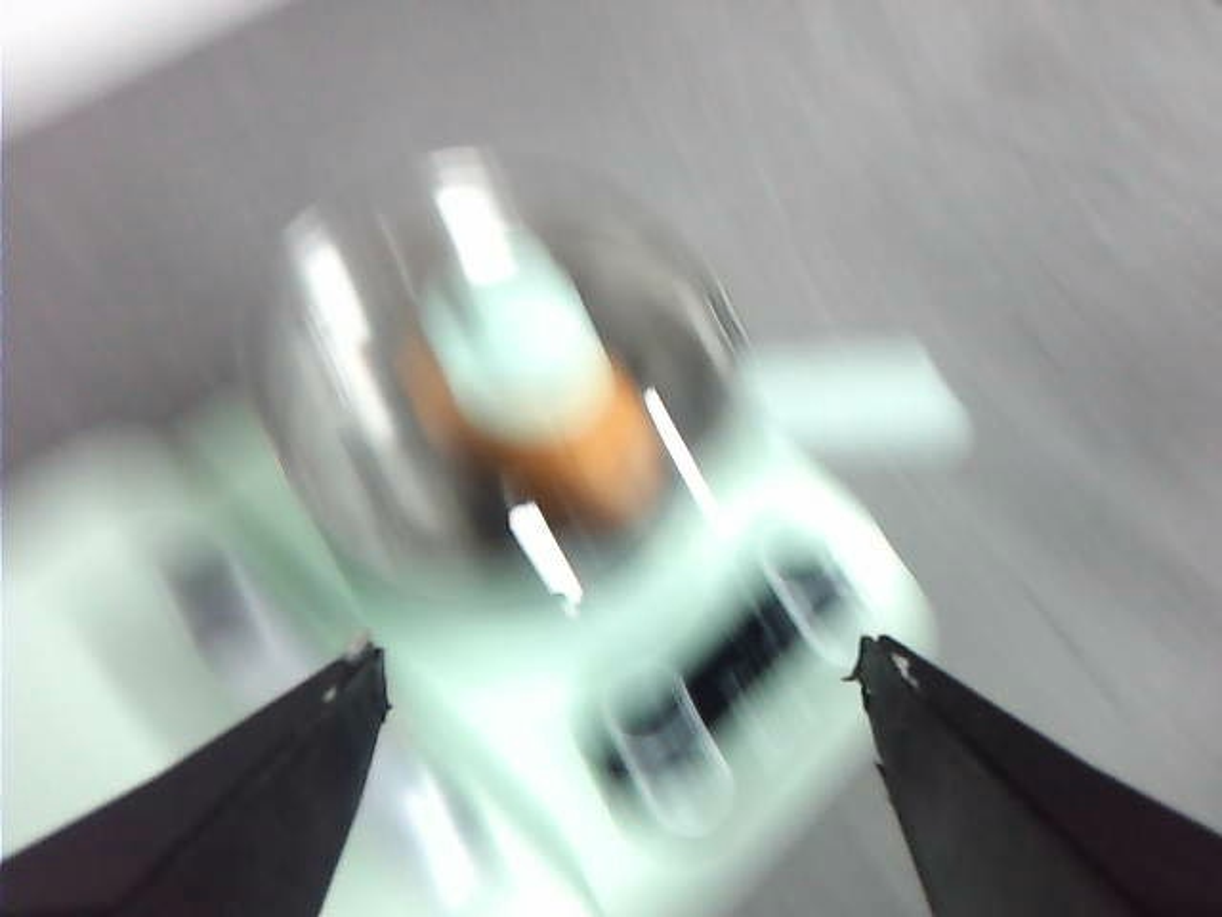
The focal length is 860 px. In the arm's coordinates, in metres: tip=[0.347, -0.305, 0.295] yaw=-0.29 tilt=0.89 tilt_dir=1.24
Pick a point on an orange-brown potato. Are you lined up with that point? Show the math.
Orange-brown potato: pixel (573, 444)
Going straight down, the gripper lands at: (601, 847)
Error right in the image ≈ -0.012 m
Error up in the image ≈ 0.109 m
Image right, in the arm's axes = (cos(yaw), sin(yaw)) = (cos(-0.29), sin(-0.29)) = (0.958, -0.286)
Image up, in the arm's axes = (-sin(yaw), cos(yaw)) = (0.286, 0.958)
Move = error right × image right + error up × image up = -0.012 × (0.958, -0.286) + 0.109 × (0.286, 0.958) = (0.020, 0.108) m
New position = tip + move = (0.347, -0.305) + (0.020, 0.108) = (0.367, -0.197) m
Length of the move = √(0.020² + 0.108²) = 0.110 m
Lined up (within 0.02 m)? 0.110 ≥ 0.02, so no
